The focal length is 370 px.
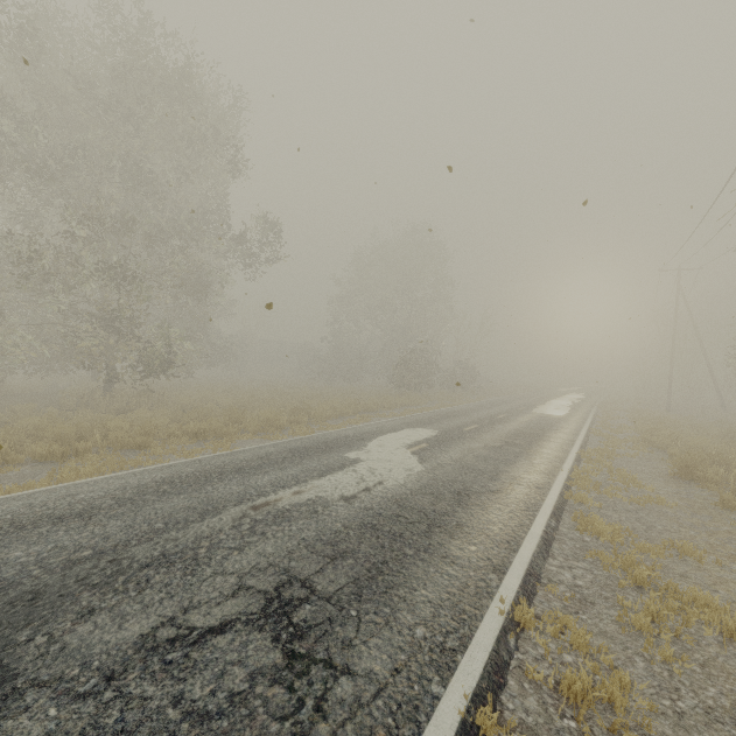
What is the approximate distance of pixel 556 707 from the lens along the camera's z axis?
9.61 ft

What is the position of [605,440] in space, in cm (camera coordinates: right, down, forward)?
(961, 292, 1511)

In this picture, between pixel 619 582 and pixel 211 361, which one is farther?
pixel 211 361

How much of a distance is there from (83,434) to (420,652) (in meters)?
11.6

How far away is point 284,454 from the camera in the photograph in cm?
929

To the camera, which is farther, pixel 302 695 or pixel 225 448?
pixel 225 448

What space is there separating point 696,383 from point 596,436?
27.1 metres

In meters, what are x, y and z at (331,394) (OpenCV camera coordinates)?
(-2.55, 1.88, 26.15)

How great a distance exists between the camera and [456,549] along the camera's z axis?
16.3 ft

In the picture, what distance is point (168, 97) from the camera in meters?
15.6

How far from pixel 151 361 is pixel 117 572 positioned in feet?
48.3

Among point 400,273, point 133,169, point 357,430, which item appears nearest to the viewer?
point 357,430

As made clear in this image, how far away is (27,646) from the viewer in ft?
9.55

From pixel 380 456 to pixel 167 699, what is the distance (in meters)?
7.01

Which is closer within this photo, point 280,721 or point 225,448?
point 280,721

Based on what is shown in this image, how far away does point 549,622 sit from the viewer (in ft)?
12.6

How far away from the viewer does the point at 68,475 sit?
6.94m

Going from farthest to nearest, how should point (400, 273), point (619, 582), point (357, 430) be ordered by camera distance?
point (400, 273) > point (357, 430) > point (619, 582)

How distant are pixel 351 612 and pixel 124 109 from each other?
20894 mm

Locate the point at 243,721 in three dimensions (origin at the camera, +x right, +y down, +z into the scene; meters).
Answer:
(-0.83, 2.34, 2.47)

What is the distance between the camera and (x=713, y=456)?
35.3 ft

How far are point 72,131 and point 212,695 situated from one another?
2186 cm
